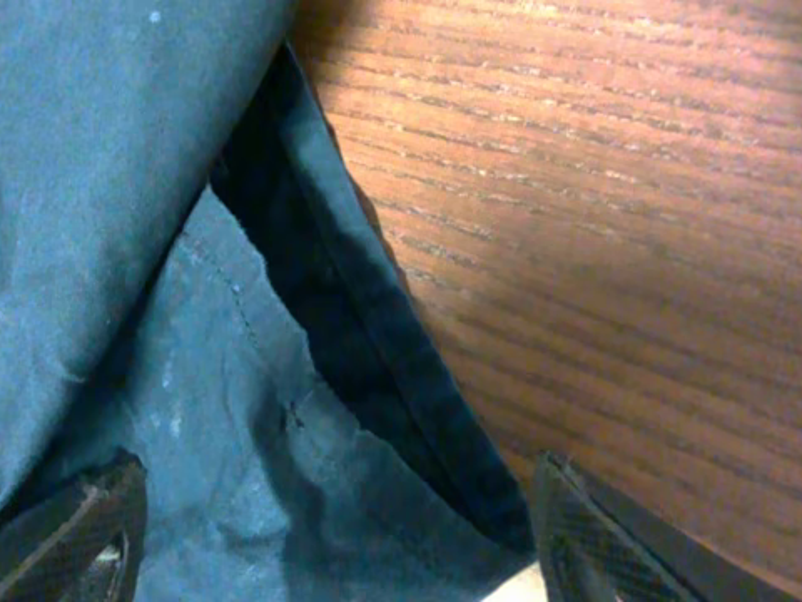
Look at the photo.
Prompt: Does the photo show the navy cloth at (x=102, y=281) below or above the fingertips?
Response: above

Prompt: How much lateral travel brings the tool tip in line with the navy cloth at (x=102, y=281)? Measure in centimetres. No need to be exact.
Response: 5 centimetres to the left

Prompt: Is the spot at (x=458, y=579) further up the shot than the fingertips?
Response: no

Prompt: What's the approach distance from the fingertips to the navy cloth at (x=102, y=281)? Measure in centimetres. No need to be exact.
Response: 4 centimetres

